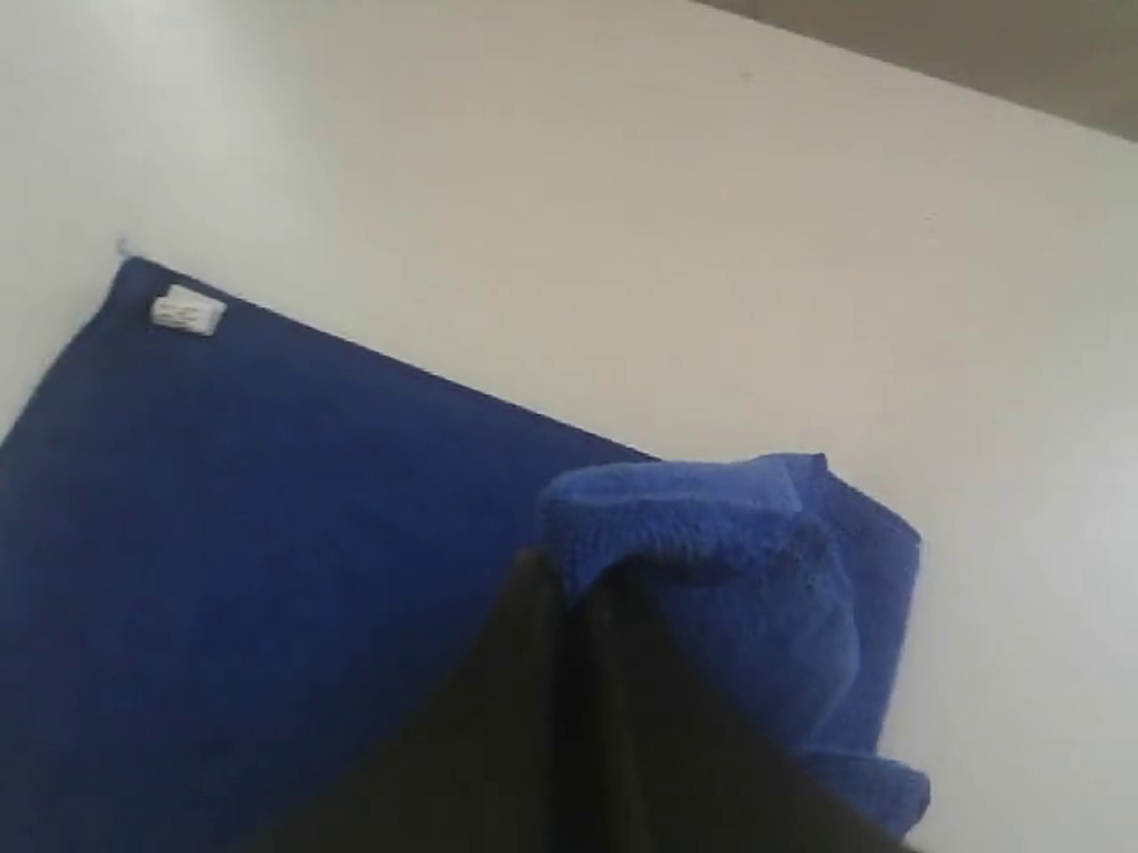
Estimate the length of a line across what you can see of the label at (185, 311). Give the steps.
Physical size: about 3.3 cm
Edge pixels: (155, 299), (218, 324)
Size in pixels = sqrt((218 - 155)^2 + (324 - 299)^2) = 68 px
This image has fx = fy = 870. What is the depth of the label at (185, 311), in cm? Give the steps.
Distance from the camera = focal length * physical size / size in pixels = 870 * 3.3 / 68 = 42.2 cm
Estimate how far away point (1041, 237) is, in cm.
43.0
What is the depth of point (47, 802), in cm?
31.9
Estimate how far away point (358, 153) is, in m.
0.450
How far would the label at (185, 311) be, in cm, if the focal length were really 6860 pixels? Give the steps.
Distance from the camera = focal length * physical size / size in pixels = 6860 * 3.3 / 68 = 332.9 cm
